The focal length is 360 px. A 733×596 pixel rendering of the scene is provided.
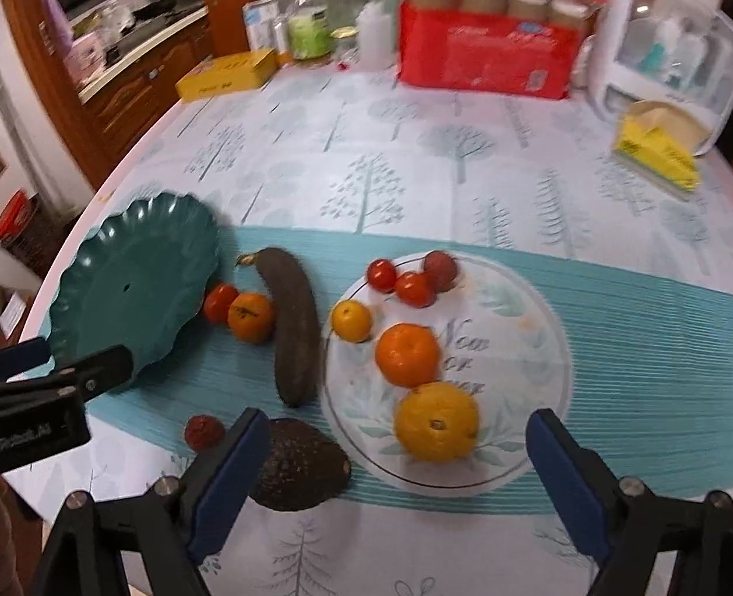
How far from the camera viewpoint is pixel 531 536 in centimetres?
18.5

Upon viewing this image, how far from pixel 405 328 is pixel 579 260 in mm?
196

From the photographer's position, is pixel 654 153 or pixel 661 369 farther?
pixel 654 153

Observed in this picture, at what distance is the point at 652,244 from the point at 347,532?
417 millimetres

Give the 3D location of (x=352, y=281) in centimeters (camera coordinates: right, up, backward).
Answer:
(-1.2, 1.4, -30.5)

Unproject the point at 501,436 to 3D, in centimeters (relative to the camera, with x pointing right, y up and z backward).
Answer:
(9.5, -9.8, -22.7)

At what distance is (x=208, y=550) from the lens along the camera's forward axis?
6.4cm

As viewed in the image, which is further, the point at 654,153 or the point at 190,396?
the point at 654,153

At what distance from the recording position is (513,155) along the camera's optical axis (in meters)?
0.388

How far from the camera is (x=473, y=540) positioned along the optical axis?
0.190 meters

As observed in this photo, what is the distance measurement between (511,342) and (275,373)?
0.598 feet

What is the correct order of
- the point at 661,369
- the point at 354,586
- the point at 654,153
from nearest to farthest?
1. the point at 354,586
2. the point at 661,369
3. the point at 654,153

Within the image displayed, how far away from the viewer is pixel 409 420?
19.9 centimetres

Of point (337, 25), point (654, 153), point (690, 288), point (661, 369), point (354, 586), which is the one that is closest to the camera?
point (354, 586)

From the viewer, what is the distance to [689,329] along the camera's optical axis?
0.248 meters

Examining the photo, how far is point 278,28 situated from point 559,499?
753mm

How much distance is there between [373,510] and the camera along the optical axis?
0.686ft

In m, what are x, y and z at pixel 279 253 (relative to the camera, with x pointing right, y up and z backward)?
(-0.073, 0.037, -0.292)

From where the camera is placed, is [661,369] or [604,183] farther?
[604,183]

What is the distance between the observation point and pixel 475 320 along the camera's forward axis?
0.277 m

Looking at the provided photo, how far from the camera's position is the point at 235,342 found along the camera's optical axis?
0.283 meters

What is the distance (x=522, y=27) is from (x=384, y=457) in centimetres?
54.9

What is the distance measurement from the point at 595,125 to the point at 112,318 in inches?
27.66
